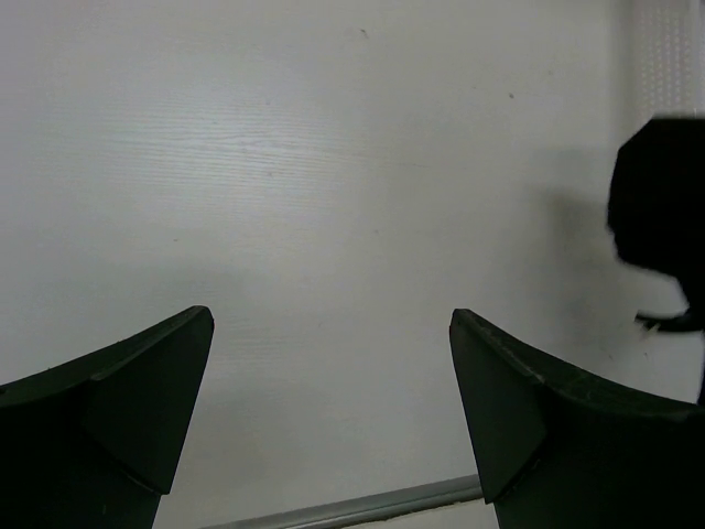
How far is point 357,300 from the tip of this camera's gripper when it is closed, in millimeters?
333

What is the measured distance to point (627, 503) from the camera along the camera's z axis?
0.198 feet

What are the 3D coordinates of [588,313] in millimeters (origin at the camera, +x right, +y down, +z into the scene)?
(341, 62, 596)

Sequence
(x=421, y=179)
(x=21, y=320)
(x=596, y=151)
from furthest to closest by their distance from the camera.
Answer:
(x=596, y=151)
(x=421, y=179)
(x=21, y=320)

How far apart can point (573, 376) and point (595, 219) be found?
601mm

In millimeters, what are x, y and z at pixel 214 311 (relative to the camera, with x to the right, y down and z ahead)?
(-130, 42, 432)

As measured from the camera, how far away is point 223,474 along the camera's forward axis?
1.438 ft

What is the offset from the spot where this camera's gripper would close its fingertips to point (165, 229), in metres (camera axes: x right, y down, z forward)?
(-0.166, -0.054, 0.264)

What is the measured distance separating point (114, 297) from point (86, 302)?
2.3 cm

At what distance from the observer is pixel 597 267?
1.967 ft

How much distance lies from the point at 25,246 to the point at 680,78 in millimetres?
878

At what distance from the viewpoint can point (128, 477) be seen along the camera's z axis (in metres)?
0.095

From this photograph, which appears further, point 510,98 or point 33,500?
point 510,98

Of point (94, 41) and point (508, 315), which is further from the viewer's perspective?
point (508, 315)

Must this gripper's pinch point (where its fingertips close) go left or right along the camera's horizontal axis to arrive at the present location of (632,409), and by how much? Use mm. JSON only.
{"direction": "right", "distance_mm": 48}

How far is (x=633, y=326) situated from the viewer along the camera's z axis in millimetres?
626

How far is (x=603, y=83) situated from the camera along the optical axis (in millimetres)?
597

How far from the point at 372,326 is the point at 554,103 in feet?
1.266

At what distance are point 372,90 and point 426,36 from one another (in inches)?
3.95

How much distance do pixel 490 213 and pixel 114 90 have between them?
0.431 metres

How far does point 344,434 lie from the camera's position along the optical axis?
48.2 centimetres

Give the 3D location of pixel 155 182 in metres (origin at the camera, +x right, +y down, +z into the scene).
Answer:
(-0.179, -0.082, 0.409)

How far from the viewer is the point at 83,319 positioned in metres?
0.393

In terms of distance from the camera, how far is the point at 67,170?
15.14 inches

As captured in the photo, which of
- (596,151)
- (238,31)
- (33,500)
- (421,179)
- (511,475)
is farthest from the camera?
(596,151)

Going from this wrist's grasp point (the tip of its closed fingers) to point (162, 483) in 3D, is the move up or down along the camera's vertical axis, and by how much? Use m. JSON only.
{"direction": "down", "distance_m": 0.040}

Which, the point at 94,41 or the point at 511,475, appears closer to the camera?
the point at 511,475
